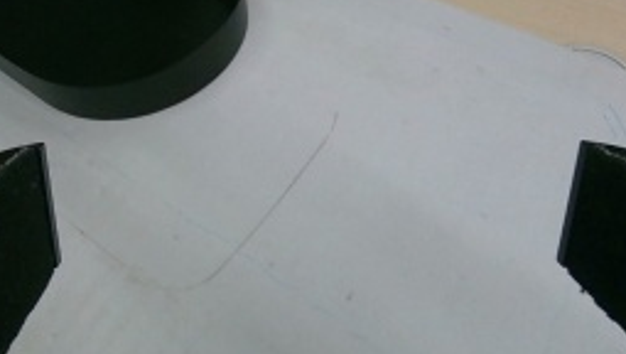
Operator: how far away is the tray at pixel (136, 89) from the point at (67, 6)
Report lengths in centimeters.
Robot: 12.5cm
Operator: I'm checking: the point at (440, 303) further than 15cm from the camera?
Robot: yep
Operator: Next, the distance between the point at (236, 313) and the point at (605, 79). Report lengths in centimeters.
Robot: 23.1cm
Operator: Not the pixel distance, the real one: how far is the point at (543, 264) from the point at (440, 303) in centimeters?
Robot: 5.0cm
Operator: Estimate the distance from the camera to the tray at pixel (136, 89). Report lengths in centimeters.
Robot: 27.7cm
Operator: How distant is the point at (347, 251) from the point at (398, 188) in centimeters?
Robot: 4.3cm
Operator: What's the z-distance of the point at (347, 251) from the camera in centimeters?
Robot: 25.4cm
